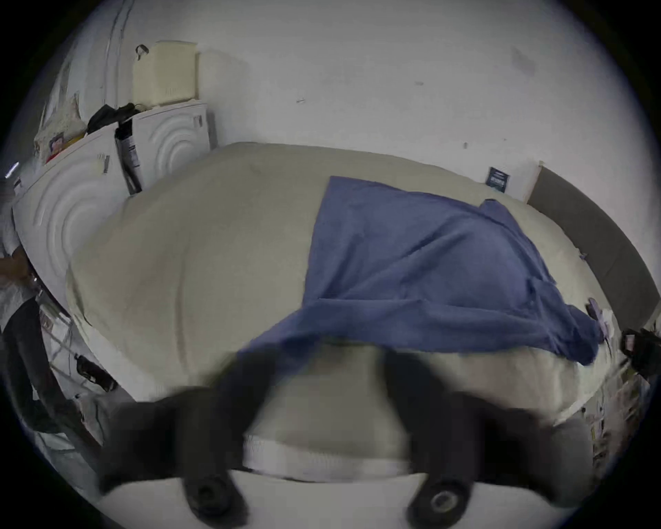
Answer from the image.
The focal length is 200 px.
From the viewpoint of this photo, the spot at (318,271) is 25.6 cm away.
From the viewpoint of this photo, the spot at (432,200) is 42.4 cm away.
From the viewpoint of this photo, the spot at (187,214) is 35.0 cm away.
From the viewpoint of this photo, the spot at (472,184) is 79.0 cm away.
From the viewpoint of this photo, the spot at (167,209) is 37.1 cm away.
From the viewpoint of this photo, the spot at (300,104) is 85.6 cm away.
The distance between the camera and the spot at (426,318) comes out to 17.5 cm.
The spot at (432,200) and the spot at (167,209) are 67.0 cm apart.
